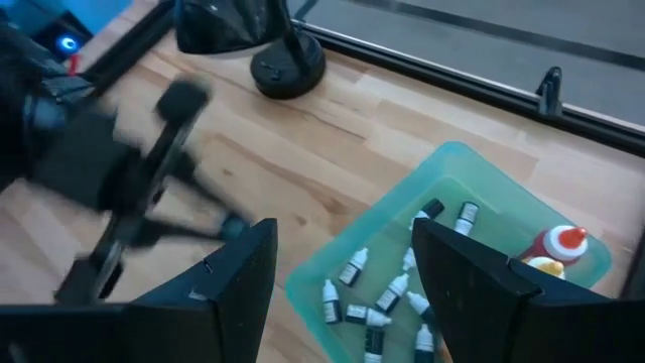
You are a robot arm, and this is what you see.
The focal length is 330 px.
Is the teal tray at pixel (456, 176) on the left or right of the gripper as seen in the photo? right
Going 0.2 meters along the direction the fingers point: short of the teal tray at pixel (456, 176) still? yep
Say how the jaws should travel, in their own frame, to arrive at the white-capped vial at pixel (353, 270). Give it in m. right by 0.027, down by 0.180 and forward by 0.228
